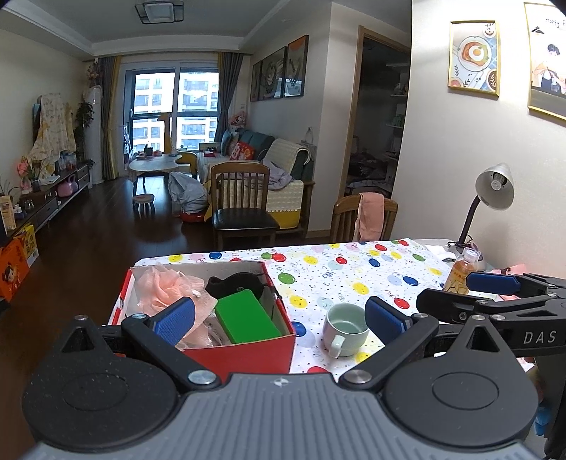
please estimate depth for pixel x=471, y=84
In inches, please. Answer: The depth is 31.5 in.
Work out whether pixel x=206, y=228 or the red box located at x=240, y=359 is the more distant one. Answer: Pixel x=206, y=228 is further away.
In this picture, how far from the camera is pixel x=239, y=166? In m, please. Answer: 1.915 m or so.
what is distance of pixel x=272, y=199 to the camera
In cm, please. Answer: Somewhere near 213.6 cm.
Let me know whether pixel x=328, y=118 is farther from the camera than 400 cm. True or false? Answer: false
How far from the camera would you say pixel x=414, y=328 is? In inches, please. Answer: That's 3.2 in.
